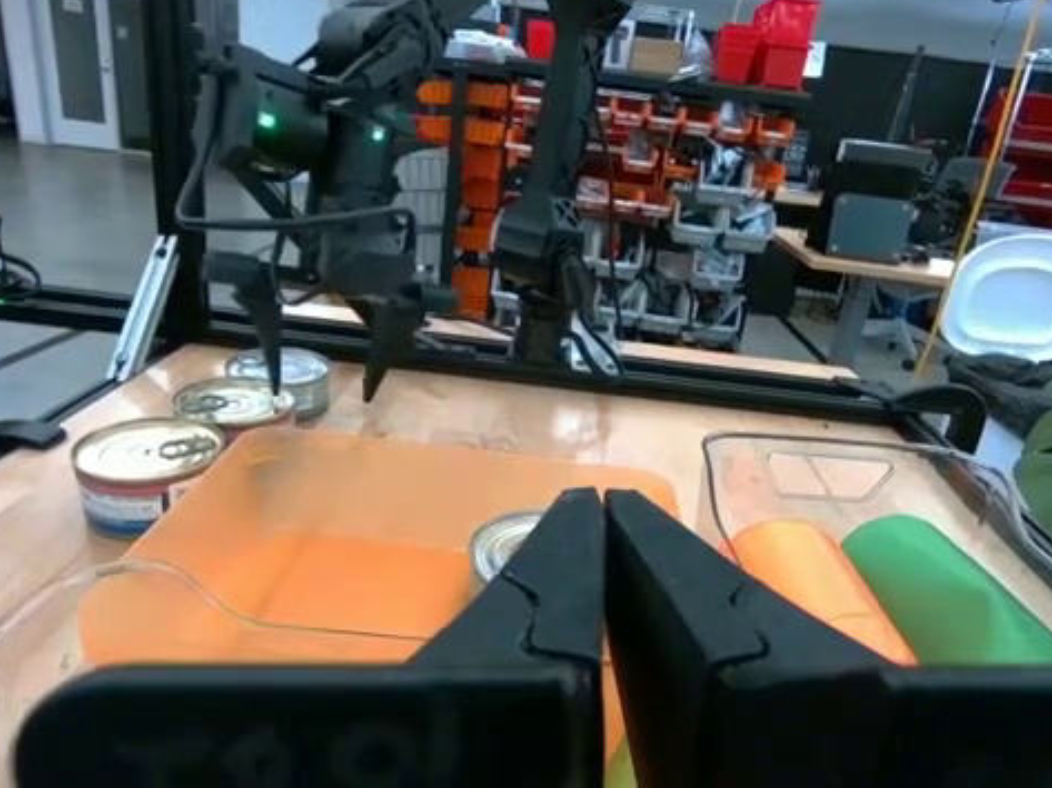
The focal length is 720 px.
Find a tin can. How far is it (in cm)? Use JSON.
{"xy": [227, 401], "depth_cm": 49.6}
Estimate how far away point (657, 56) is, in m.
2.080
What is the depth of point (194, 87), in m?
0.623
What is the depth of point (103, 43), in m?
3.636
